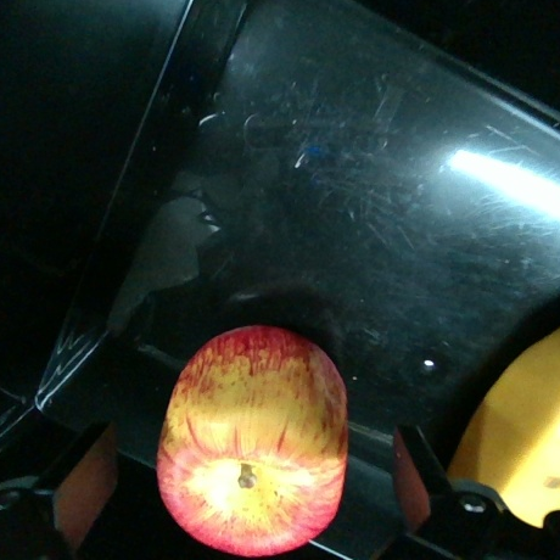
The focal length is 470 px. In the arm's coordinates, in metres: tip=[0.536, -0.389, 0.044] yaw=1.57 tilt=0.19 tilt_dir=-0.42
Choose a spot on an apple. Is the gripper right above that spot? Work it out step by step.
Apple: pixel (252, 452)
Going straight down, the gripper lands at: (254, 451)
Offset right in the picture ≈ 0.002 m
Offset up in the picture ≈ 0.014 m
Picture right, in the arm's axes = (cos(yaw), sin(yaw)) = (cos(1.57), sin(1.57)) = (0.001, 1.000)
Picture up, in the arm's axes = (-sin(yaw), cos(yaw)) = (-1.000, 0.001)
Move = offset right × picture right + offset up × picture up = 0.002 × (0.001, 1.000) + 0.014 × (-1.000, 0.001) = (-0.014, 0.002) m
Goal = tip + move = (0.536, -0.389) + (-0.014, 0.002) = (0.522, -0.387) m
Distance to move = √((-0.014)² + 0.002²) = 0.014 m
Lined up (within 0.02 m)? 0.014 < 0.02, so yes
